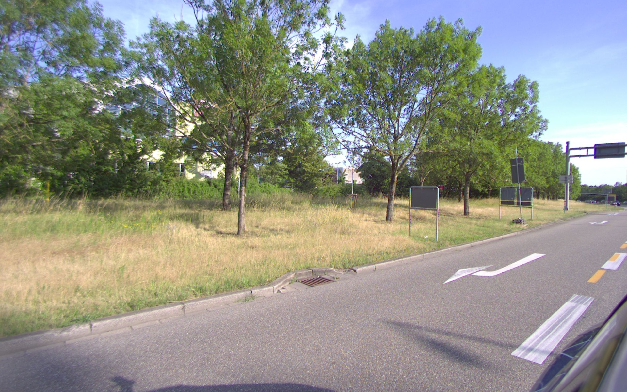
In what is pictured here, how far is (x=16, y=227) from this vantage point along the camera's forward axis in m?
8.80

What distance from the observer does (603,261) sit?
750 cm

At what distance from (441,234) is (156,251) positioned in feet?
29.2

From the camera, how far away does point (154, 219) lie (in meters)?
11.1

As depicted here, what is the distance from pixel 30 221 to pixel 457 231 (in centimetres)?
1423

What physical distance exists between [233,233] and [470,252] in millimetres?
7309

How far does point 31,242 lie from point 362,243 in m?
8.06

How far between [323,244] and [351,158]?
1668 cm

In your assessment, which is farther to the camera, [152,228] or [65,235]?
[152,228]

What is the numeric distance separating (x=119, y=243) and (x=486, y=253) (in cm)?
923

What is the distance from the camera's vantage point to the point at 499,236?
1184 cm

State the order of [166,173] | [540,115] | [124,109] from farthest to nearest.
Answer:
[166,173]
[540,115]
[124,109]

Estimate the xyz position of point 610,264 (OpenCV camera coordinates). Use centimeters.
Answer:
(668, 154, 718)

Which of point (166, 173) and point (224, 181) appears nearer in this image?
point (224, 181)

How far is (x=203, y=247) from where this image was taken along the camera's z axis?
7.59 meters

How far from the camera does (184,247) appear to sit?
7.75 metres

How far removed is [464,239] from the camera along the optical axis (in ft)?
33.7

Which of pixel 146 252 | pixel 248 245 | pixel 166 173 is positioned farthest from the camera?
pixel 166 173

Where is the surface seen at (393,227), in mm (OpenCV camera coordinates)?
(3423, 1370, 13264)

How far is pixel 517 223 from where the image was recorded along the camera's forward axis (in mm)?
15640

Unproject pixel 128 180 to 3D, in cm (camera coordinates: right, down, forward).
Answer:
(-1470, -92, 2639)

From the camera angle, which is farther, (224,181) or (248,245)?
(224,181)

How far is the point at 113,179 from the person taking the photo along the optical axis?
25.0 m
